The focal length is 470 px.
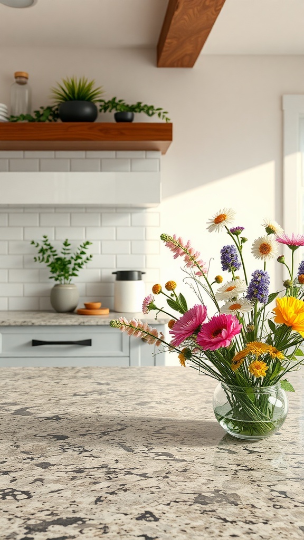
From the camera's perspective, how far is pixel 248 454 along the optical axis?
867 mm

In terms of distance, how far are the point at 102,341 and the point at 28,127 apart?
148 centimetres

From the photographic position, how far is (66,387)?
1.34 m

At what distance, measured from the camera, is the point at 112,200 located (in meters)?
3.13

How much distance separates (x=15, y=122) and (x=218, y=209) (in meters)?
1.57

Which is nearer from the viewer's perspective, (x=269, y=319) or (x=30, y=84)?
(x=269, y=319)

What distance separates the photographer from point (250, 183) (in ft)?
11.8

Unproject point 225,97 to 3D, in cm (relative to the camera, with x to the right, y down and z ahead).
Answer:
(57, -132, 360)

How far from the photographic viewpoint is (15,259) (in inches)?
137

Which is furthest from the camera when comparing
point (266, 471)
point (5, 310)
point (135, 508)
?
point (5, 310)

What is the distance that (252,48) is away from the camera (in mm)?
3488

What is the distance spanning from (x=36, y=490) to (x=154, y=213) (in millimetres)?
2896

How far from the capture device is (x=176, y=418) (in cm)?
107

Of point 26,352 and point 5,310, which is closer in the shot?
point 26,352

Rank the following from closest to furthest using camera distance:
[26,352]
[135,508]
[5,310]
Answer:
[135,508] < [26,352] < [5,310]

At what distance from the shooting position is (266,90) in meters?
3.62

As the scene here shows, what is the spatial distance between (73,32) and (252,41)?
4.19 feet

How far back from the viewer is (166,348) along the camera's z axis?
3.15 m

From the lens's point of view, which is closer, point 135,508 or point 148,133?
point 135,508

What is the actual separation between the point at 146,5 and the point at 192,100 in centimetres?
85

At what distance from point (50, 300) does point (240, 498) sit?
2685 millimetres

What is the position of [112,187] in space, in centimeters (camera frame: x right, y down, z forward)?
(-27, -55, 313)

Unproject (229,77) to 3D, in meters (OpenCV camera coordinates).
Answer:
(0.60, -1.48, 3.60)
